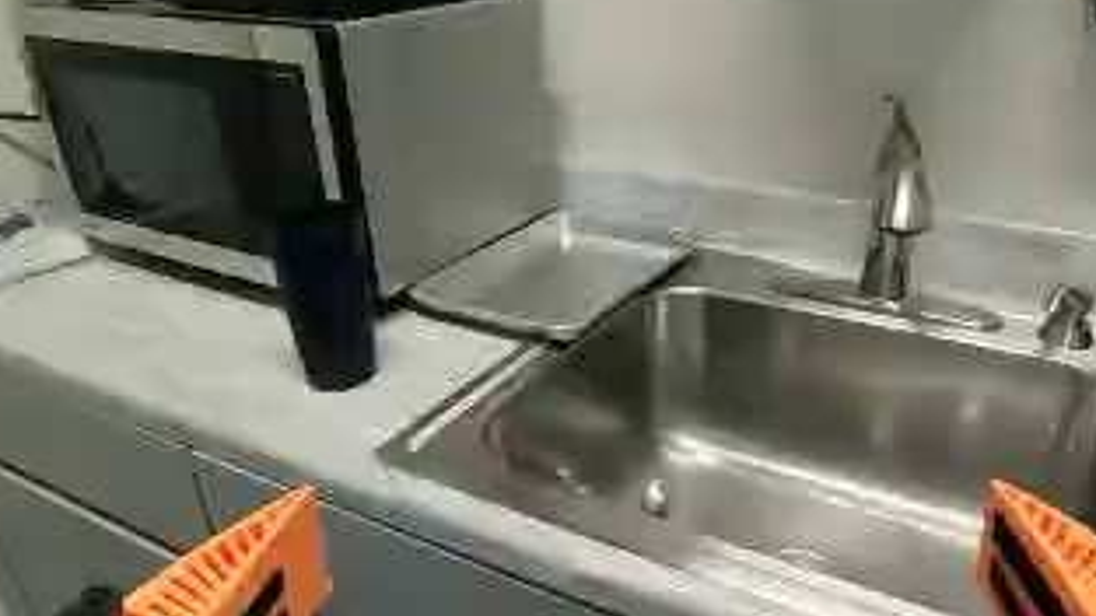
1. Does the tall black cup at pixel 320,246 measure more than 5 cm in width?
Yes.
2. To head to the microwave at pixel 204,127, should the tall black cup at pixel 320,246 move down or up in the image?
Up.
